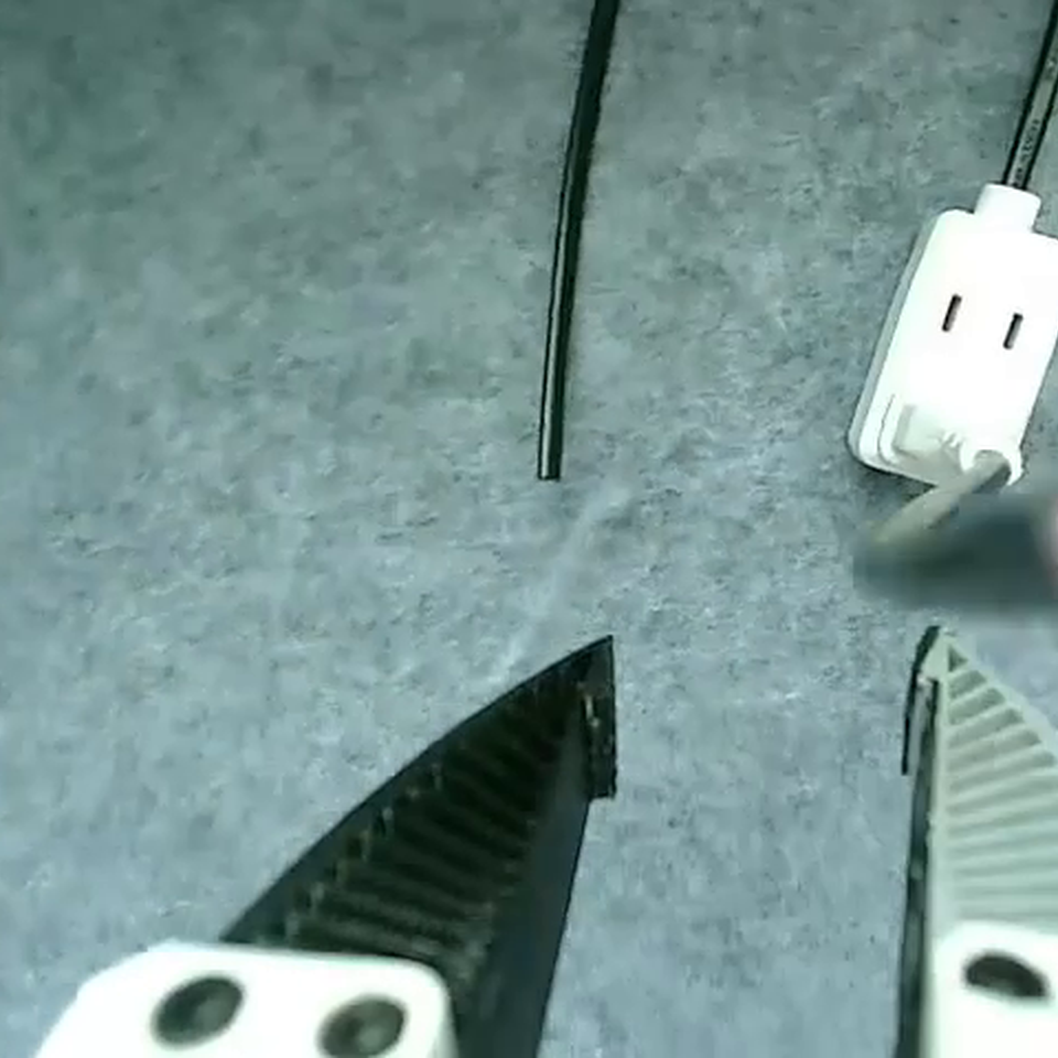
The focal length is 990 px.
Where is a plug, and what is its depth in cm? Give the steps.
Pixel: (968, 340)
Opposite edges: (926, 483), (1012, 187)
Size in the image = √((1012 − 926)² + (483 − 187)²) = 308 px
Physical size ≈ 5.6 cm
Depth = focal length × physical size ÷ size in the image = 990 × 5.6 ÷ 308 = 18.0 cm
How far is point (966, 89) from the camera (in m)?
0.19
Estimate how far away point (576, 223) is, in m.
0.20
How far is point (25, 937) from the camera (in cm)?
23.0
